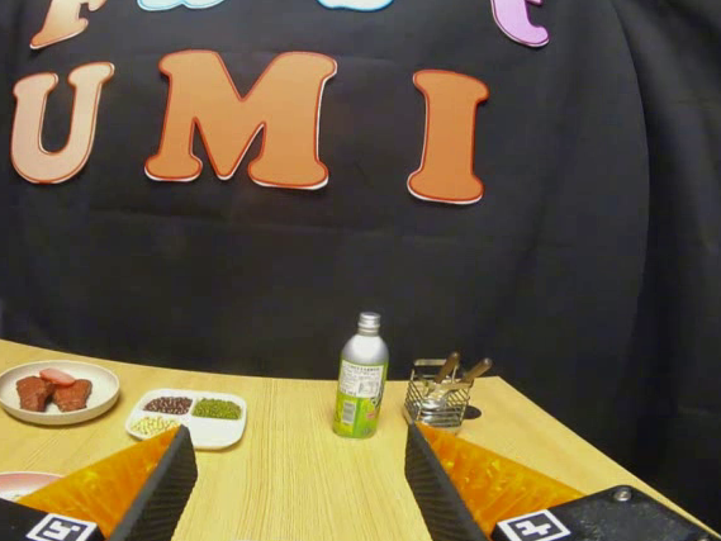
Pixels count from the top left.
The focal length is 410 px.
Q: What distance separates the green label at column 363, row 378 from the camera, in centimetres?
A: Estimated at 51.8 cm.
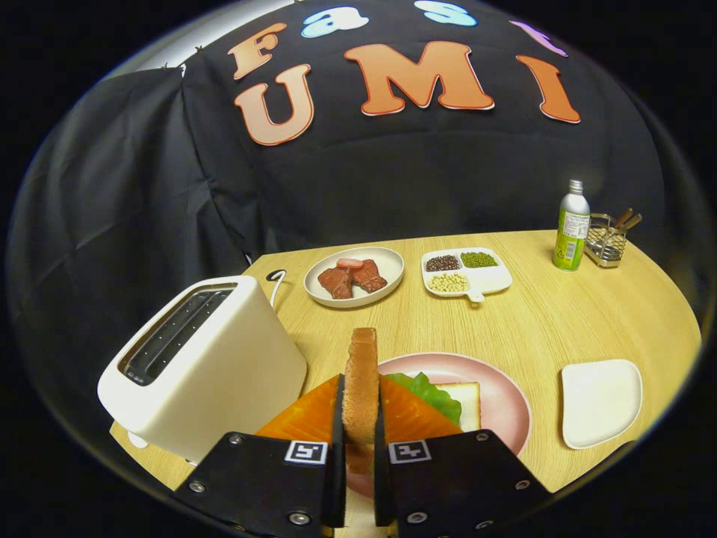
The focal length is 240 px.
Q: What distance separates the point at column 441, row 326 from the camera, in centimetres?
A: Estimated at 33.5 cm.
